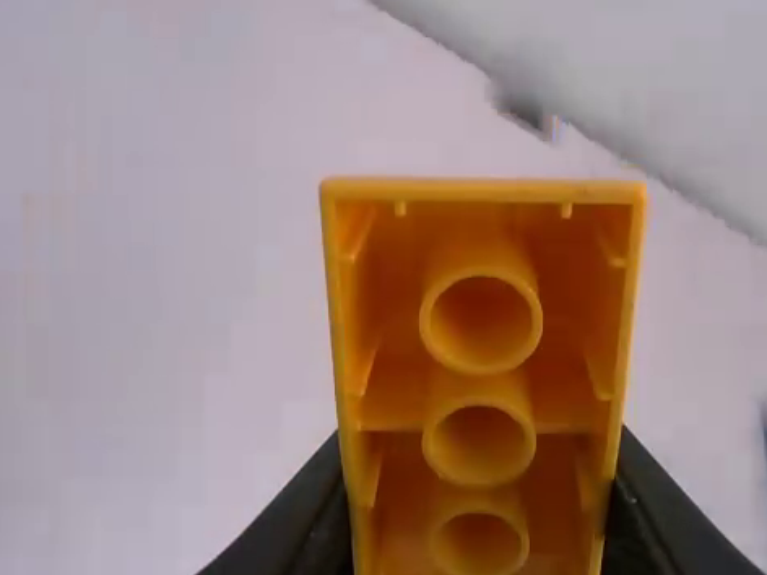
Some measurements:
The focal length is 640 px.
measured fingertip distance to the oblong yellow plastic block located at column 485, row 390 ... 2.7 centimetres
